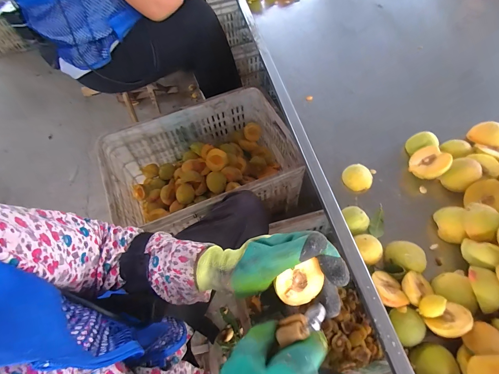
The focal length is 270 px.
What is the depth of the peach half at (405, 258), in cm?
44.5
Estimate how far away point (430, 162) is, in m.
0.494
